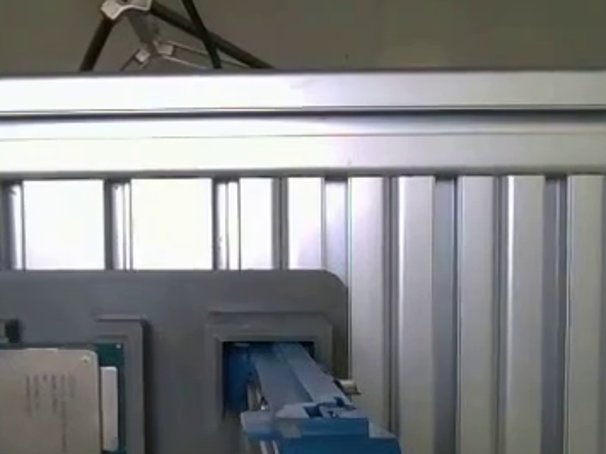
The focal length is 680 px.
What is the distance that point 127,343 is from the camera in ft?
0.759

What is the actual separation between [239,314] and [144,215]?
0.172ft

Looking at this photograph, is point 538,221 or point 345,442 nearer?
point 345,442

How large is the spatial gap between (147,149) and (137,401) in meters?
0.092

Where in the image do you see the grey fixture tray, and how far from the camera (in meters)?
(164,308), 0.237 meters

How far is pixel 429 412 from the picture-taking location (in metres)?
0.252

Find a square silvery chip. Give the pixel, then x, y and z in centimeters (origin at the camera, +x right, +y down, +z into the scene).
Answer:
(46, 407), at (-8.8, 6.2, 22.2)

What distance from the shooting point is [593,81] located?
26.8 cm

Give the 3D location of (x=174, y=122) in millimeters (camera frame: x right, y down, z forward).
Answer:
(-48, -39, 252)

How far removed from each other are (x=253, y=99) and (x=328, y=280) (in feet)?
0.237

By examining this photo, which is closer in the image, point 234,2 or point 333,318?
point 333,318

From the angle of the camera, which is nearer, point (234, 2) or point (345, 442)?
point (345, 442)

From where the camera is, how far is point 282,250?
0.254m

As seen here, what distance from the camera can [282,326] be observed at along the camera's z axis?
0.749 feet

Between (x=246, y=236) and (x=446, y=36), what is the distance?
95.5 centimetres

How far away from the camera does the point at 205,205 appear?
0.826 feet

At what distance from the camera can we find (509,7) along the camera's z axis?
1.135 m

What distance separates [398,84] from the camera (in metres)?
0.260

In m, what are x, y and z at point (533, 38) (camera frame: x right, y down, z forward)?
(0.365, -0.298, 1.134)
